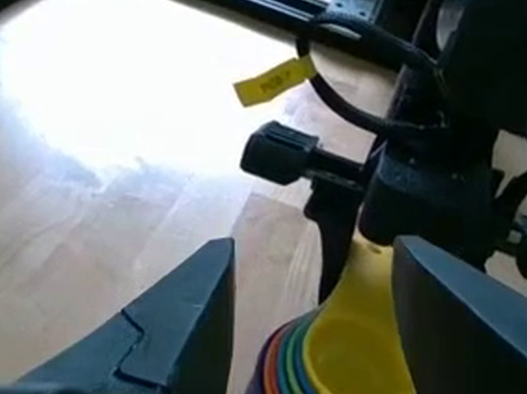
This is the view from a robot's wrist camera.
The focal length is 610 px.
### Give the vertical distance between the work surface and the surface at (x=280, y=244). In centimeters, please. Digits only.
0

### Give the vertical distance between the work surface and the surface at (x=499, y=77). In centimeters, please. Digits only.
22

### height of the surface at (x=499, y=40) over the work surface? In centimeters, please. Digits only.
23

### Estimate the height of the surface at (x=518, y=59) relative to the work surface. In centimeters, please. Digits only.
23

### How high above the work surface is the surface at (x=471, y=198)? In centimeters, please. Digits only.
17

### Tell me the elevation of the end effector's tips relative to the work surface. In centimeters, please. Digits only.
23

